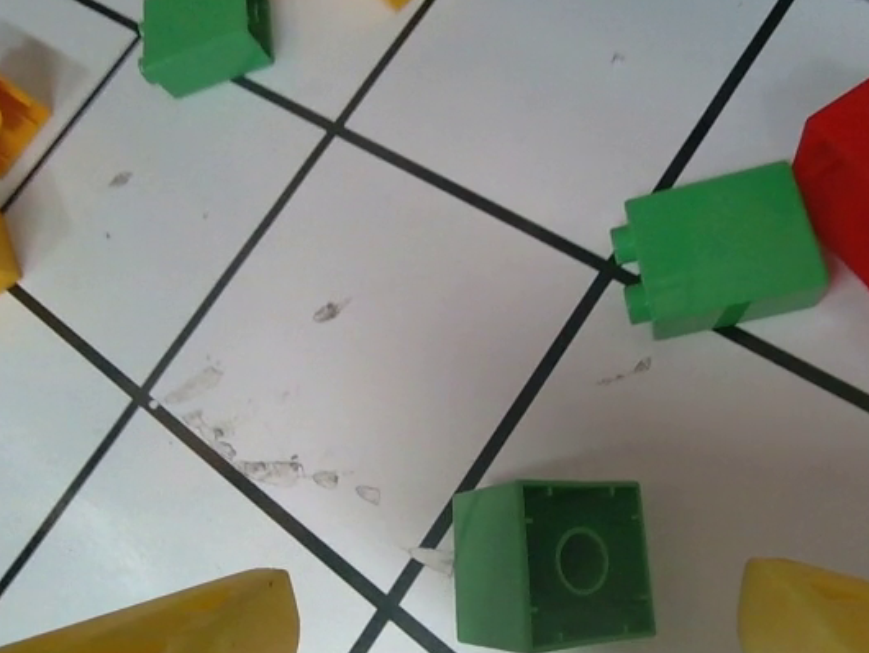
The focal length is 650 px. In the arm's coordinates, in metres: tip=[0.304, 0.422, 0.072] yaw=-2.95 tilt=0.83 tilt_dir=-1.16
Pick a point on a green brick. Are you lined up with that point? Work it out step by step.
Green brick: pixel (555, 563)
Where the gripper would land if lowered vertically: (555, 596)
Offset right in the image ~ 0.000 m
Offset up in the image ~ 0.006 m
Image right, in the arm's axes = (cos(yaw), sin(yaw)) = (cos(-2.95), sin(-2.95)) = (-0.982, -0.190)
Image up, in the arm's axes = (-sin(yaw), cos(yaw)) = (0.190, -0.982)
Move = offset right * image right + offset up * image up = 0.000 * (-0.982, -0.190) + 0.006 * (0.190, -0.982) = (0.001, -0.006) m
New position = tip + move = (0.304, 0.422) + (0.001, -0.006) = (0.305, 0.416) m
Distance to move = sqrt(0.001**2 + (-0.006)**2) = 0.006 m
Lined up (within 0.02 m)? 0.006 < 0.02, so yes
